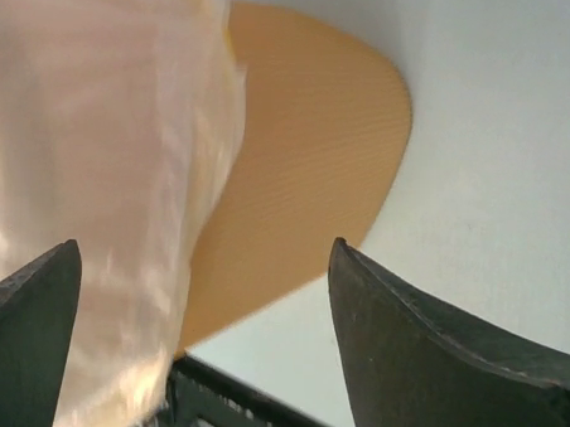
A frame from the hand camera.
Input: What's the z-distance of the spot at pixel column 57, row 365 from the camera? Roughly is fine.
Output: That's 0.12 meters.
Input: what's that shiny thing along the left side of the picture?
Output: it looks like a piece of thin, see-through plastic, maybe a bag.
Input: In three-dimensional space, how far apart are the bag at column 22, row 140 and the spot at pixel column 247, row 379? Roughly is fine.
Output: Straight line: 0.45 meters.
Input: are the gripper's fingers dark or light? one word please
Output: dark
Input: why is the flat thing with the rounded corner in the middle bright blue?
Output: it isn't blue, it's an orangey tan colour.
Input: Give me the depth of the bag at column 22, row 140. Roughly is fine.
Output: I'd say 0.19 meters.
